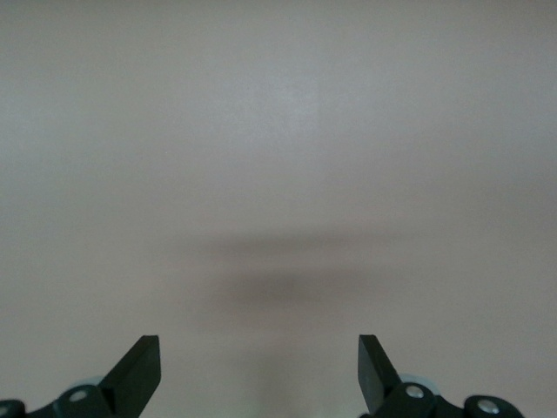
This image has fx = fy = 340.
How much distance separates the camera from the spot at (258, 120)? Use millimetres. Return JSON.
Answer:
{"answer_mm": 567}
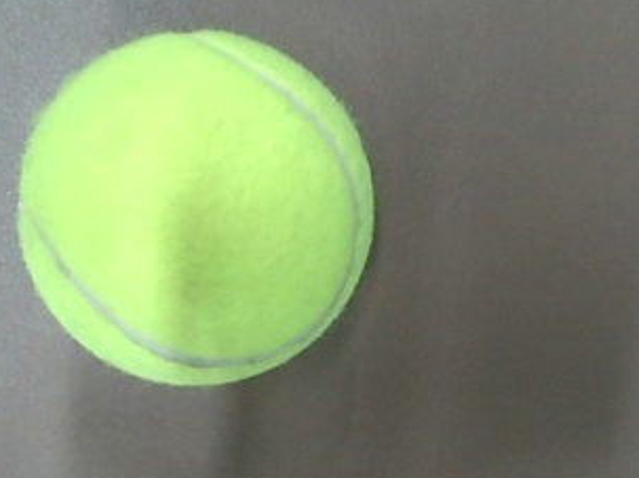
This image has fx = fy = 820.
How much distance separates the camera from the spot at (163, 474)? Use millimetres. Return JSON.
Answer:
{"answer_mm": 179}
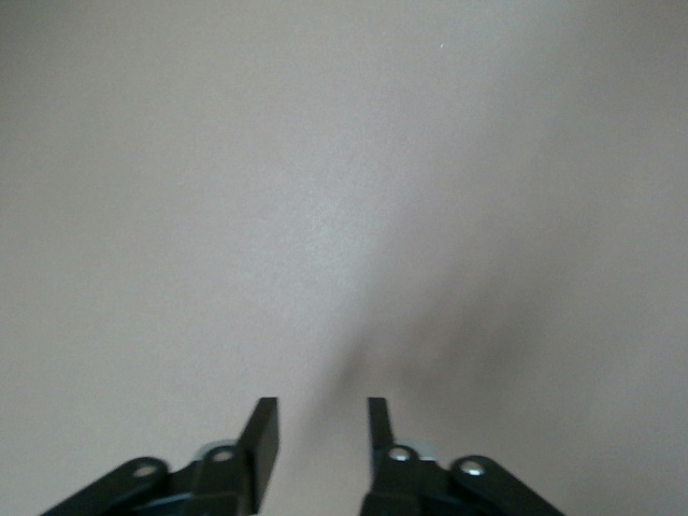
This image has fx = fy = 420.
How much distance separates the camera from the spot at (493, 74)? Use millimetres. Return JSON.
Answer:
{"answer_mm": 259}
